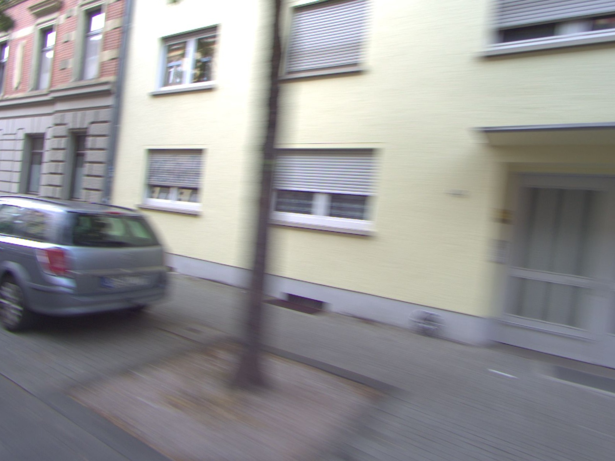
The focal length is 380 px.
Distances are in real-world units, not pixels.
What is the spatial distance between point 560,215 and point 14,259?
7.05 metres

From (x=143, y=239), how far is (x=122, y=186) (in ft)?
20.8

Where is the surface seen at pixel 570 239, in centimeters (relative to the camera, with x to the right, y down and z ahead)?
(382, 13, 544)

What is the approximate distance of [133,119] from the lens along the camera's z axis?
10.3 m

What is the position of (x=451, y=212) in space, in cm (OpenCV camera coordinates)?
(225, -27, 591)

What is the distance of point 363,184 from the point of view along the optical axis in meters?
6.80

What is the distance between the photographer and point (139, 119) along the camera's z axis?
10.2m

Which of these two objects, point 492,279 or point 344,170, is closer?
point 492,279

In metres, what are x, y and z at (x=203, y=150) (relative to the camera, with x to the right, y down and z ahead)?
(-2.43, -1.80, 8.96)

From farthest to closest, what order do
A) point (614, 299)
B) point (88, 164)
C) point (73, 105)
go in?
point (73, 105)
point (88, 164)
point (614, 299)

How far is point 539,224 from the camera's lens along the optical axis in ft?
18.5

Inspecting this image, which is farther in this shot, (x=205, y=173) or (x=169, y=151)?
(x=169, y=151)

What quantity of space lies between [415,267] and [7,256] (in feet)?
17.9

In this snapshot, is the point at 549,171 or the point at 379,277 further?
the point at 379,277

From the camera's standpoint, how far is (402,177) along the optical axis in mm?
6338

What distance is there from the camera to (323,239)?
708 cm

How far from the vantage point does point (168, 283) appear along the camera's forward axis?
197 inches

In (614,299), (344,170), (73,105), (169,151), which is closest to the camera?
(614,299)

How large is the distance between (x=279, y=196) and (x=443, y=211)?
3.61 metres

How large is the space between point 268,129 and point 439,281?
3983mm

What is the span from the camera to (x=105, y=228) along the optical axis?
5.33 meters

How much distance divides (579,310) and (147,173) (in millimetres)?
9696

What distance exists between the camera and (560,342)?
5402 mm
